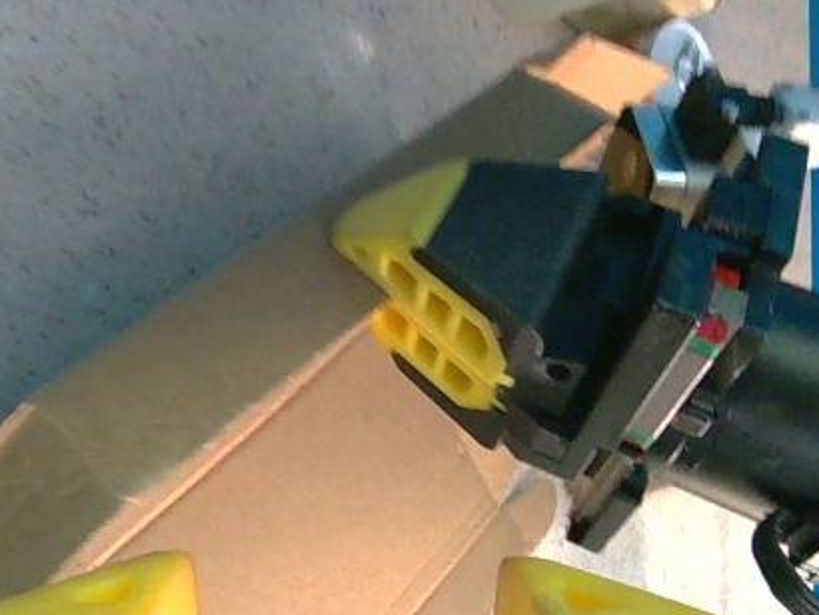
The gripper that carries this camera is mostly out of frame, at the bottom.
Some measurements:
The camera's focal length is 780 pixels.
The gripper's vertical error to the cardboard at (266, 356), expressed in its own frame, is 0.023 m down.
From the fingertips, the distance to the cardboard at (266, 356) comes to 0.100 m.
